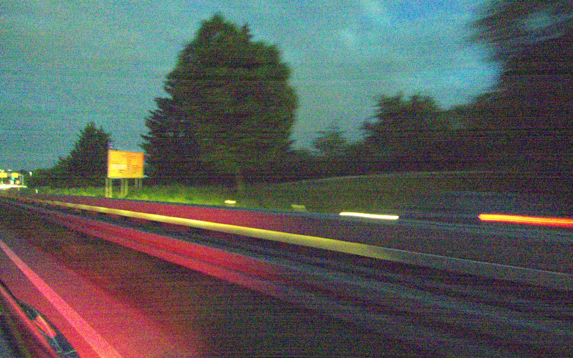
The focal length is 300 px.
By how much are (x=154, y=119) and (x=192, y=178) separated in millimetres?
12073

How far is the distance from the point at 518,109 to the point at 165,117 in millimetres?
41900

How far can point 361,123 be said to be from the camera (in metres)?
43.0

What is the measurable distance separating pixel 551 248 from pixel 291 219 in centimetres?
1063

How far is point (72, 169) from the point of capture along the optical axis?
71.5 metres

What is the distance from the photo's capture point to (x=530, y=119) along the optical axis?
12243 millimetres

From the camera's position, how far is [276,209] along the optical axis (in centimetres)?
2044

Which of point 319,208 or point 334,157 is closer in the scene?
point 319,208

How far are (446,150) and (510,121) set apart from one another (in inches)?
319

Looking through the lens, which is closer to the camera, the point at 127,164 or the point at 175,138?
the point at 127,164

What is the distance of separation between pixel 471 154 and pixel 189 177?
32810mm

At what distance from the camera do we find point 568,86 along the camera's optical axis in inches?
429

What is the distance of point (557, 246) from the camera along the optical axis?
5.71 metres

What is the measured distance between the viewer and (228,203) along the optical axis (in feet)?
79.6

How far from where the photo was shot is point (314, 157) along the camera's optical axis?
28.2m

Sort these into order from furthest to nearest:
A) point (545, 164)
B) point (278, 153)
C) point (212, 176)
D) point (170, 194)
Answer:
point (212, 176) > point (170, 194) > point (278, 153) > point (545, 164)

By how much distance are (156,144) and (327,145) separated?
29.4 m

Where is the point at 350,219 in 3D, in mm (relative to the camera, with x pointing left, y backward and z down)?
(-3643, -15761, 2113)

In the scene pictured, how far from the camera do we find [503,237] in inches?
248

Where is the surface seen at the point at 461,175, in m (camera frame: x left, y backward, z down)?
(-9.89, -16.43, -0.15)

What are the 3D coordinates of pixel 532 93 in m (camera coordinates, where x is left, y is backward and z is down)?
(-9.57, -11.39, -3.13)

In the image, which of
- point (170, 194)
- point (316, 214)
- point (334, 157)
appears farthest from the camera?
point (170, 194)

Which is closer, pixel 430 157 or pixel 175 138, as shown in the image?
pixel 430 157
